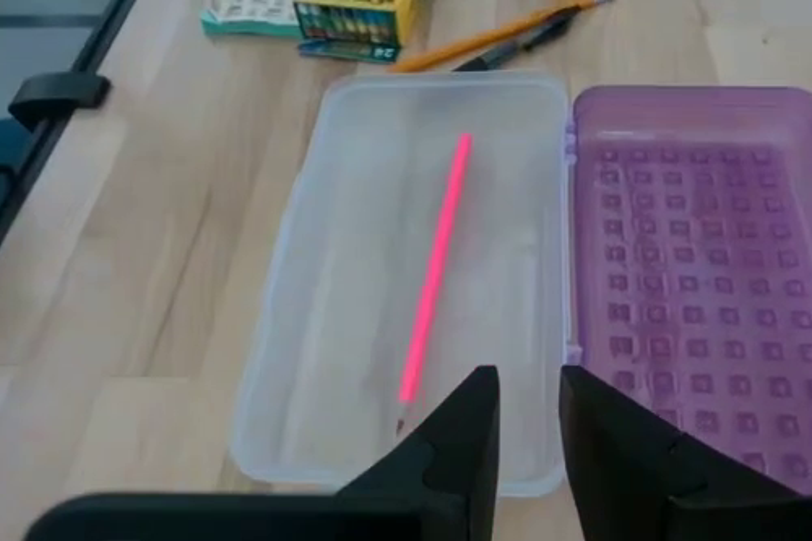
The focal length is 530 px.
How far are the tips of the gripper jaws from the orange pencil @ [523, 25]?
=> 32.4 cm, roughly.
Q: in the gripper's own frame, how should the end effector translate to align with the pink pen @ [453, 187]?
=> Move 2.4 cm to the left and 0.9 cm up.
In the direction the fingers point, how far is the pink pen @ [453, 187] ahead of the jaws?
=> 19.9 cm from the fingertips.
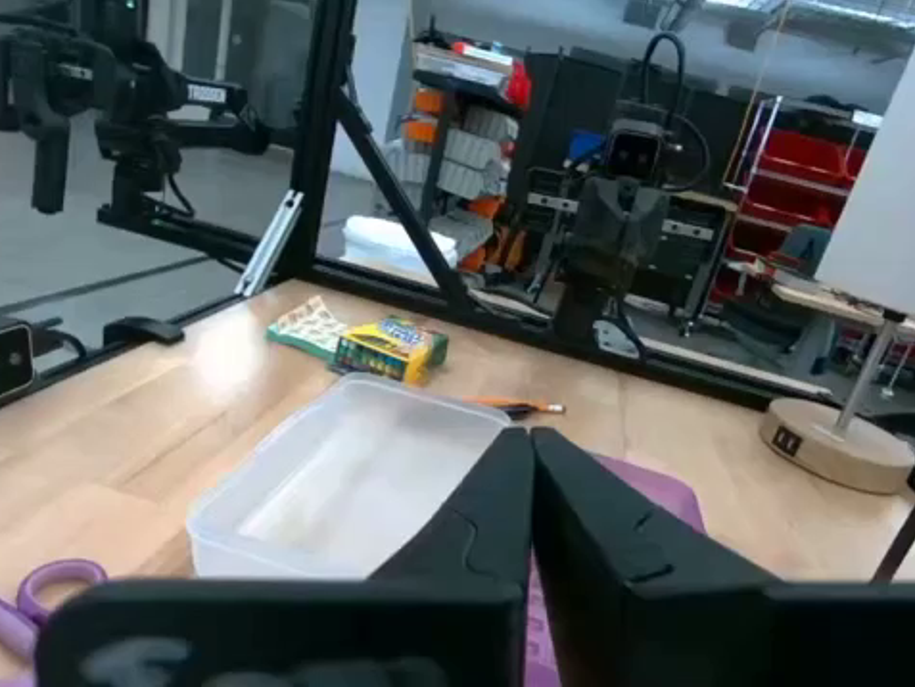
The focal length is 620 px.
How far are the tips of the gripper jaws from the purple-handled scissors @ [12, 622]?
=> 26.2 cm, roughly.
